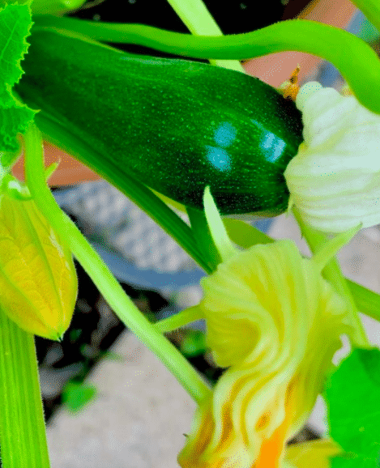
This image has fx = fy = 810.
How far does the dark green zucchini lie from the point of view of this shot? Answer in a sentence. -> The distance from the camera to the dark green zucchini is 15 inches.
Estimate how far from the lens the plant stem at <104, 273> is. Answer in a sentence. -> The range from the camera to the plant stem at <104, 273> is 13 inches.
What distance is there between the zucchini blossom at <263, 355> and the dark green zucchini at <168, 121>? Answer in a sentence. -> The actual distance between the zucchini blossom at <263, 355> and the dark green zucchini at <168, 121> is close to 5 inches.
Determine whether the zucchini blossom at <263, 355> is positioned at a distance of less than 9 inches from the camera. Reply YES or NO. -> NO
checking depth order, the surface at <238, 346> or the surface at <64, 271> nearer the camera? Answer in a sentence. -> Comparing the surface at <238, 346> with the surface at <64, 271>, the nearer to the camera is the surface at <238, 346>.
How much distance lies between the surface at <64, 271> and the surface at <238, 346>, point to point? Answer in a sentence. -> Between the surface at <64, 271> and the surface at <238, 346>, the distance is 4 inches.
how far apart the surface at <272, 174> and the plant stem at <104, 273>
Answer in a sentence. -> From the surface at <272, 174> to the plant stem at <104, 273> it is 4 inches.
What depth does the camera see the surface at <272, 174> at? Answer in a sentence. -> The scene depth at the surface at <272, 174> is 15 inches.
